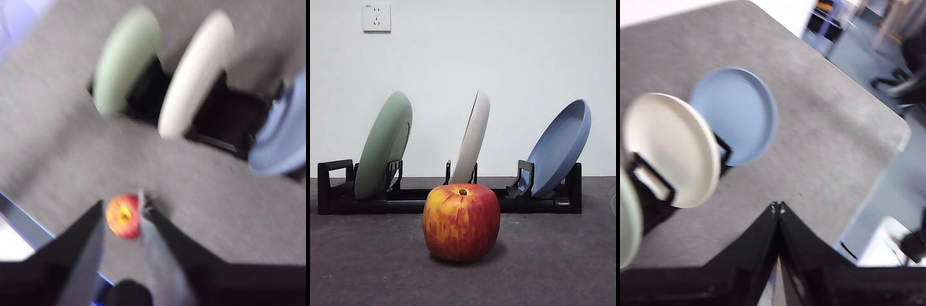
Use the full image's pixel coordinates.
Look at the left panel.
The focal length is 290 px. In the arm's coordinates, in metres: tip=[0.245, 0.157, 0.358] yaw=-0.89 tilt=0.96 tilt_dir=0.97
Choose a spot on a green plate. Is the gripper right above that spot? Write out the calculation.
Green plate: at (125, 61)
Where the gripper would land: (212, 285)
Error right in the picture ≈ -0.077 m
Error up in the picture ≈ 0.330 m
Picture right, in the arm's axes = (cos(yaw), sin(yaw)) = (cos(-0.89), sin(-0.89)) = (0.629, -0.777)
Picture up, in the arm's axes = (-sin(yaw), cos(yaw)) = (0.777, 0.629)
Move = error right * picture right + error up * picture up = -0.077 * (0.629, -0.777) + 0.330 * (0.777, 0.629) = (0.208, 0.267) m
Goal = tip + move = (0.245, 0.157) + (0.208, 0.267) = (0.453, 0.424) m
Length of the move = sqrt(0.208^2 + 0.267^2) = 0.338 m
Lined up (within 0.02 m)? 0.338 >= 0.02, so no
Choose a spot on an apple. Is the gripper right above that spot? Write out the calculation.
Apple: at (123, 219)
Where the gripper would land: (212, 285)
Error right in the picture ≈ -0.113 m
Error up in the picture ≈ 0.090 m
Picture right, in the arm's axes = (cos(yaw), sin(yaw)) = (cos(-0.89), sin(-0.89)) = (0.629, -0.777)
Picture up, in the arm's axes = (-sin(yaw), cos(yaw)) = (0.777, 0.629)
Move = error right * picture right + error up * picture up = -0.113 * (0.629, -0.777) + 0.090 * (0.777, 0.629) = (-0.001, 0.144) m
Goal = tip + move = (0.245, 0.157) + (-0.001, 0.144) = (0.244, 0.301) m
Length of the move = sqrt((-0.001)^2 + 0.144^2) = 0.144 m
Lined up (within 0.02 m)? 0.144 >= 0.02, so no
